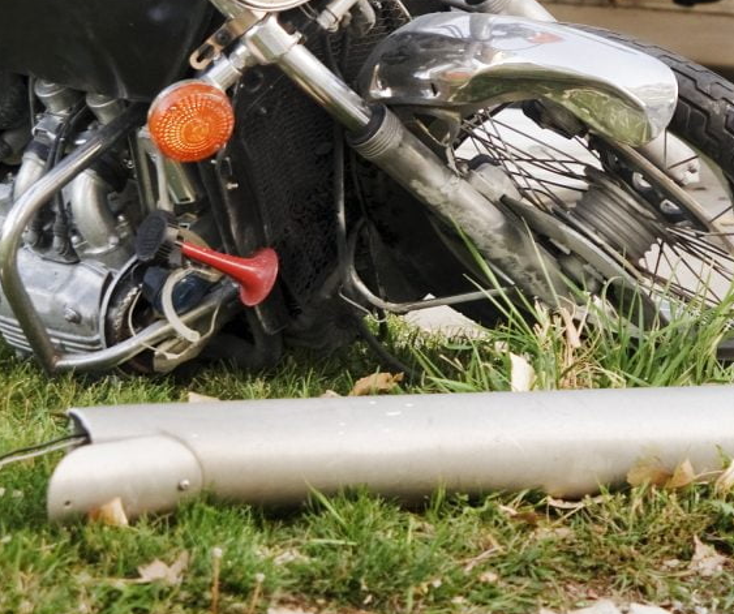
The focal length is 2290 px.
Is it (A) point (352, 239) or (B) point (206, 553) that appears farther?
(A) point (352, 239)

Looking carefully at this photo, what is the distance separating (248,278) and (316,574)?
27.3 inches

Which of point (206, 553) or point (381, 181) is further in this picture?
point (381, 181)

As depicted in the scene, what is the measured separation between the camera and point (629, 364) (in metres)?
3.84

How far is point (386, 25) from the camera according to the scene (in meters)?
3.77

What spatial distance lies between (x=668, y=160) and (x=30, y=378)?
124 cm

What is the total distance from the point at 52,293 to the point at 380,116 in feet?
2.45

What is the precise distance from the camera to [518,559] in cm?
334

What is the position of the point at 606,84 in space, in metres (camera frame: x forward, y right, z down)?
(3.43, 0.36, -0.33)

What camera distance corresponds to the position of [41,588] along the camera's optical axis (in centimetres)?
311

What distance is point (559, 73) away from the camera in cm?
345

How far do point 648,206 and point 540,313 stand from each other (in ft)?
0.82

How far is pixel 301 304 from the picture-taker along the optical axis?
3959mm

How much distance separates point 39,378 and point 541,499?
111cm

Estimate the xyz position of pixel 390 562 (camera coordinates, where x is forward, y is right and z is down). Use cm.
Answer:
(326, 3, 36)

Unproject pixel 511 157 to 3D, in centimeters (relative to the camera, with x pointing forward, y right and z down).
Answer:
(381, 24, -25)

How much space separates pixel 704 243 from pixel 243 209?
2.52 feet

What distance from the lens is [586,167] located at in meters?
3.79

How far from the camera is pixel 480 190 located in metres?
3.75

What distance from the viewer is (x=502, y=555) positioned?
335cm
